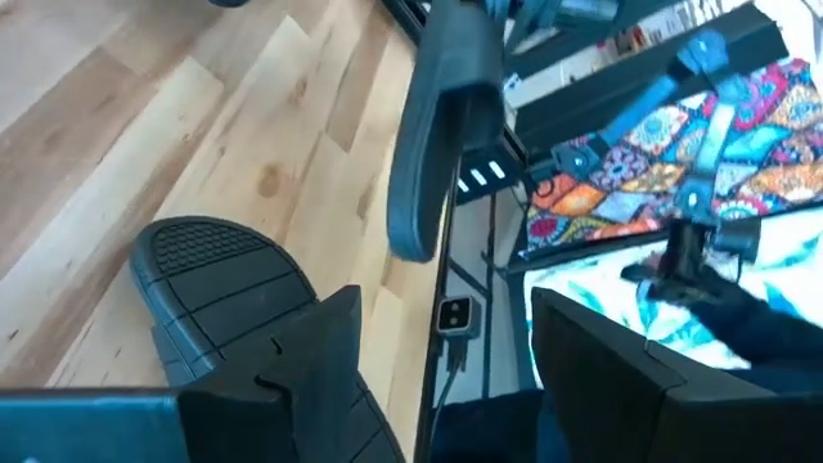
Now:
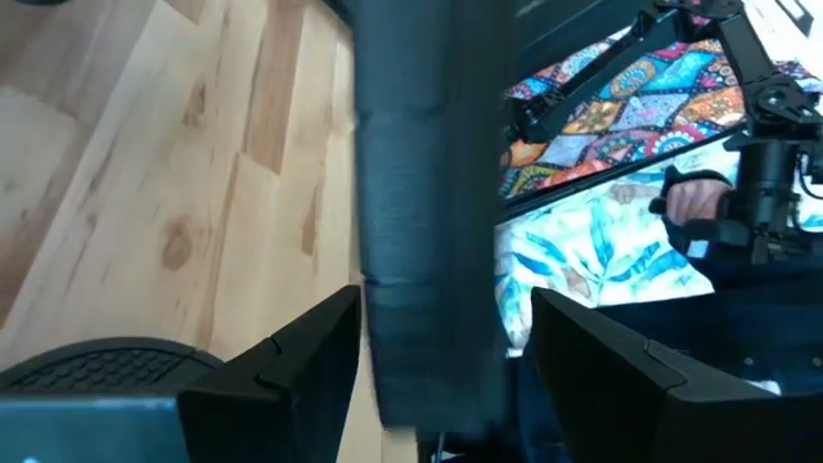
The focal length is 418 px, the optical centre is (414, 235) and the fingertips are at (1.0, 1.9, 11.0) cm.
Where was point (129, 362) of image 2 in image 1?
[234, 235]
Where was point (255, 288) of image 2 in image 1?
[317, 229]
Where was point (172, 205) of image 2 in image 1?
[271, 154]
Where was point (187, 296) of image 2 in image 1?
[270, 217]
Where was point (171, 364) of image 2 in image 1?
[259, 246]
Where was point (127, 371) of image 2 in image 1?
[233, 240]
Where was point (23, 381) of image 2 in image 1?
[174, 226]
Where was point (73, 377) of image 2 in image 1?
[196, 235]
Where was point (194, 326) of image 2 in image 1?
[274, 236]
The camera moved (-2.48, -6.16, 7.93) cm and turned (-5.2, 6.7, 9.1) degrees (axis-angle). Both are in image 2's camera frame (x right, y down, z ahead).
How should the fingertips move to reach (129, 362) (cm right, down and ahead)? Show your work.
Same point in image 1: (234, 235)
Lens distortion: small
Without the rotation = (234, 235) rotated by (5.2, -6.7, -9.1) degrees = (172, 230)
Disparity in y = 230 - 362 = -132 px
Pixels from centre = 230 - 235 = -5 px
Depth = (focal length × move down - pixels from centre × move ahead) / disparity = (418 × (-6.16) - (-5) × 7.93) / (-132) = (-2574.88 - (-39.65)) / (-132) = -2535.23 / (-132) = 19.2 cm
Right of the camera ≈ -13.3 cm
Down from the camera ≈ 5.9 cm
Offset = (right, down, depth) - fingertips = (-13.3, 5.9, 19.2) - (1.0, 1.9, 11.0) = (-14.3, 4.0, 8.2) cm
Between the fingers? no
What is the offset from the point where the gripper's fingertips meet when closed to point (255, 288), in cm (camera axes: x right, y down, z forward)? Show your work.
Same point in image 1: (317, 229)
Lens distortion: small
Without the rotation = (317, 229) rotated by (5.2, -6.7, -9.1) degrees = (261, 210)
Disparity in y = 210 - 288 = -78 px
Pixels from centre = 210 - 235 = -25 px
Depth = (focal length × move down - pixels from centre × move ahead) / disparity = (418 × (-6.16) - (-25) × 7.93) / (-78) = (-2574.88 - (-198.25)) / (-78) = -2376.63 / (-78) = 30.5 cm
Right of the camera = (x - centre x) × depth / focal length = (255 - 414) × 30.5 / 418 = -11.6 cm
Down from the camera = (y - centre y) × depth / focal length = (288 - 235) × 30.5 / 418 = 3.9 cm
Offset = (right, down, depth) - fingertips = (-11.6, 3.9, 30.5) - (1.0, 1.9, 11.0) = (-12.6, 2.0, 19.5) cm
Between the fingers? no
